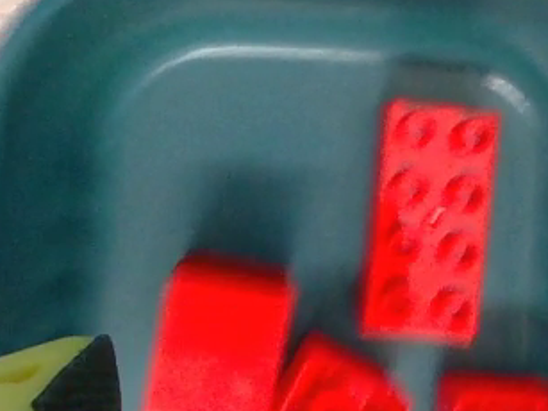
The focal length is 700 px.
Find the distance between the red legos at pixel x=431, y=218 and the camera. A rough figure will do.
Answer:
approximately 0.19 m
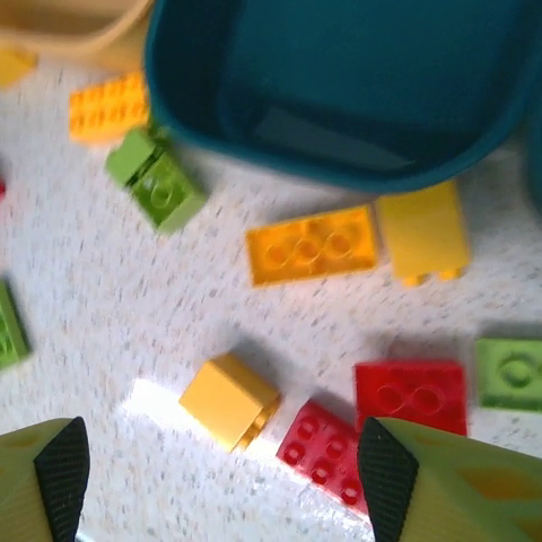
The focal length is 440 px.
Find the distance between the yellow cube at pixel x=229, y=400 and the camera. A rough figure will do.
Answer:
approximately 0.23 m
